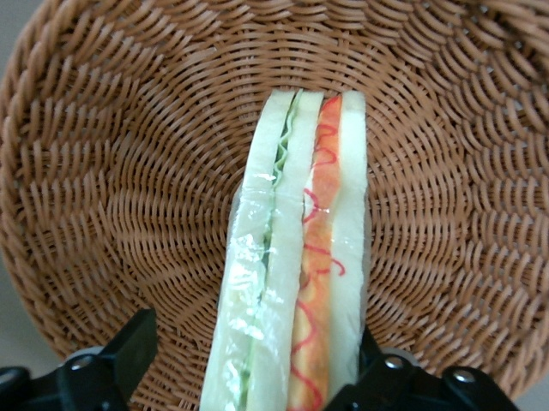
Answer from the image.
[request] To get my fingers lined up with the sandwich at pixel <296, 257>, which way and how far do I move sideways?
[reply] Right 19 mm
